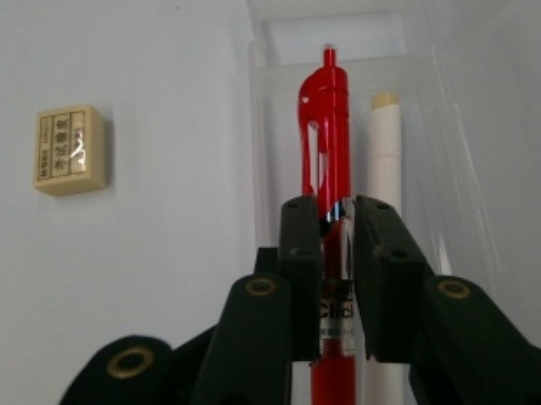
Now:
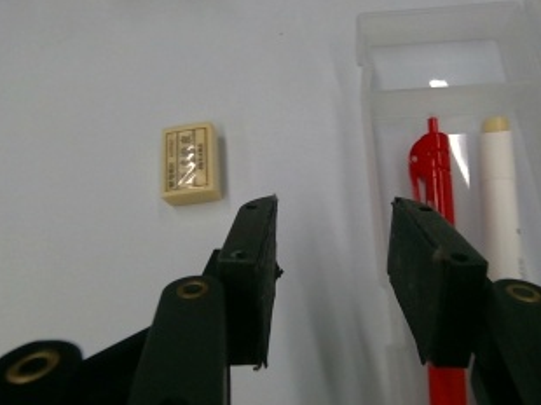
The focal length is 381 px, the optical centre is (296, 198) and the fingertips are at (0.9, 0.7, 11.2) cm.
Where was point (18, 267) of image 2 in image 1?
out of view
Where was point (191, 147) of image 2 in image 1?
[67, 132]
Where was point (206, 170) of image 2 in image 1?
[84, 156]
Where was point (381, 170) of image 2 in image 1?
[272, 153]
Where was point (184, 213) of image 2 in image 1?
[65, 204]
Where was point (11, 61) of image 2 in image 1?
out of view
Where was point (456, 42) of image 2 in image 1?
[359, 14]
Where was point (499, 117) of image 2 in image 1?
[388, 93]
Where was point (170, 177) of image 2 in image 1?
[43, 165]
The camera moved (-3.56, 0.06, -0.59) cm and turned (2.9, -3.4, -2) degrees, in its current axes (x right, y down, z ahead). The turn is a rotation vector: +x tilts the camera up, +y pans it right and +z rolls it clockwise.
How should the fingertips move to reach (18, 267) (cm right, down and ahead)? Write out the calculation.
Match in image 1: out of view, so can't triangulate
Depth by eye: about 16.1 cm
Right of the camera: about -11.9 cm
Down from the camera: about 3.0 cm
From the fingertips = (right, down, depth) - fingertips = (-11.9, 3.0, 16.1) - (0.9, 0.7, 11.2) = (-12.8, 2.3, 4.9) cm
Between the fingers? no
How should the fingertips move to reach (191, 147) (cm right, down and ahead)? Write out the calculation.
Match in image 1: (67, 132)
Lens distortion: small
Corrected for the turn = (67, 132) rotated by (-2.9, 3.4, 2) degrees = (100, 146)
Parallax in x = 100 - 191 = -91 px
Pixels from centre = 100 - 296 = -196 px
Depth = (focal length * move right - pixels from centre * move ahead) / parallax = (381 * (-3.56) - (-196) * (-0.59)) / (-91) = (-1356.36 - 115.64) / (-91) = -1472 / (-91) = 16.2 cm
Right of the camera = (x - centre x) * depth / focal length = (191 - 296) * 16.2 / 381 = -4.5 cm
Down from the camera = (y - centre y) * depth / focal length = (147 - 198) * 16.2 / 381 = -2.2 cm
From the fingertips = (right, down, depth) - fingertips = (-4.5, -2.2, 16.2) - (0.9, 0.7, 11.2) = (-5.4, -2.9, 5.0) cm
Between the fingers? no
